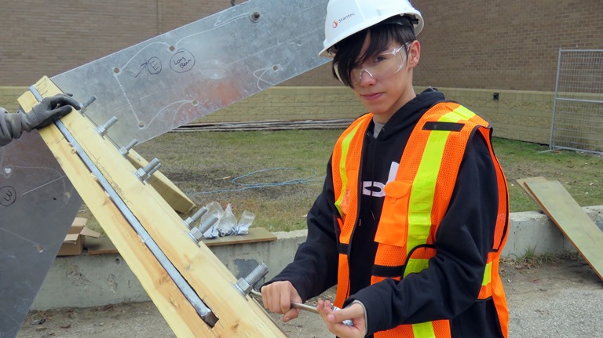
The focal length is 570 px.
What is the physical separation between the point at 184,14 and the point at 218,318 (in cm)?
1697

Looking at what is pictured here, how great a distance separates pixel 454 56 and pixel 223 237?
505 inches

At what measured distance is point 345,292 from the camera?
6.42ft

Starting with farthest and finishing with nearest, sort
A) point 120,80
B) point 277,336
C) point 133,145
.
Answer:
point 120,80, point 133,145, point 277,336

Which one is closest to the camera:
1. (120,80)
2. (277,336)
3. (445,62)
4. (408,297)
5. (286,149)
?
(277,336)

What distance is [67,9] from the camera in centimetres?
1622

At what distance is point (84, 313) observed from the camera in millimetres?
4918

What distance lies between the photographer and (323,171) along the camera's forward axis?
407 inches

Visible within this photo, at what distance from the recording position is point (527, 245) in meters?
6.22

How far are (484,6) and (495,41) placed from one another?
3.53 ft

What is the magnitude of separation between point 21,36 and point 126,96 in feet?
47.1

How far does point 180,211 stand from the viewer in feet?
22.0

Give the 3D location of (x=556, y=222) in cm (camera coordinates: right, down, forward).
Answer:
(271, 57, 610)

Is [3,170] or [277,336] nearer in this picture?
[277,336]

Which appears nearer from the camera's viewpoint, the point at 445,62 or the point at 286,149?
the point at 286,149

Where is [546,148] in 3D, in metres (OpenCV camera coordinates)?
(5.64, -0.47, 13.19)

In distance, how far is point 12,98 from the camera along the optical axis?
16.0m

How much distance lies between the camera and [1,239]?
134 inches

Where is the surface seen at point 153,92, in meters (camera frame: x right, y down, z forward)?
(-0.96, -0.49, 3.72)

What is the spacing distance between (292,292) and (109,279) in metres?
3.52

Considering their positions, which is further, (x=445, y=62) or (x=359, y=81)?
(x=445, y=62)

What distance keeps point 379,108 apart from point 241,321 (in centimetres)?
86

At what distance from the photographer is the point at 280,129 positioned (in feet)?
56.2
